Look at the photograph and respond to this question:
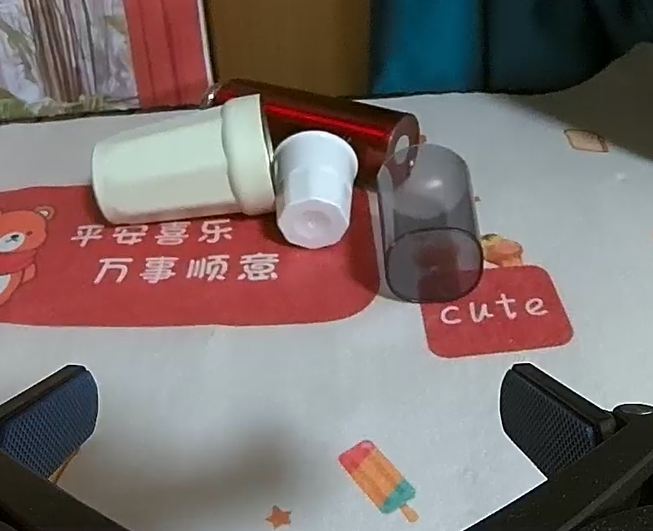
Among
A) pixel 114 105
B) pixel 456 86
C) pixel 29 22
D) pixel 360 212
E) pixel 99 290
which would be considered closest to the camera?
pixel 99 290

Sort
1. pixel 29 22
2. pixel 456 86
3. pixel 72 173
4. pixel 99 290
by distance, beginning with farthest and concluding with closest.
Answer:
pixel 29 22 > pixel 456 86 > pixel 72 173 > pixel 99 290

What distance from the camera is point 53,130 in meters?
0.616

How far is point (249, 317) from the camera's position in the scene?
0.392 meters

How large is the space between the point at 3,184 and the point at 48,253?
0.143m

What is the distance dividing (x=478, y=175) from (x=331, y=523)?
325 millimetres

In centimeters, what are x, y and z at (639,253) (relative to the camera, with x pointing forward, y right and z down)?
(41.5, 22.9, -0.5)

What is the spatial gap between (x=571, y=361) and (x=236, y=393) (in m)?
0.195

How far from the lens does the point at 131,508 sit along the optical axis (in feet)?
0.936

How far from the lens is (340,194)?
0.422 meters

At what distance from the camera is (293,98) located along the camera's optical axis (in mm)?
503

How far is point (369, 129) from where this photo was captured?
46.1 cm

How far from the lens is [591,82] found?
61.2cm

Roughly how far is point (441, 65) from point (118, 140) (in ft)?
1.175

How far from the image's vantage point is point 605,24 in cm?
55.6

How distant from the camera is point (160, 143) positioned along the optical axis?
42.7cm

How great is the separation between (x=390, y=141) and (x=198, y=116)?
14.3 cm

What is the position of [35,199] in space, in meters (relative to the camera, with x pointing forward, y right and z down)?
(0.510, -0.259, -0.056)

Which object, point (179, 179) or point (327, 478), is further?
point (179, 179)

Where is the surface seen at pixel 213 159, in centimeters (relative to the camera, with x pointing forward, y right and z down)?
(42.2, -7.8, -7.3)

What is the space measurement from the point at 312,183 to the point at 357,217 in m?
0.064

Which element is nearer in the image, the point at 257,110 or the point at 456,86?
the point at 257,110

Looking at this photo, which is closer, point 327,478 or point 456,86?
point 327,478
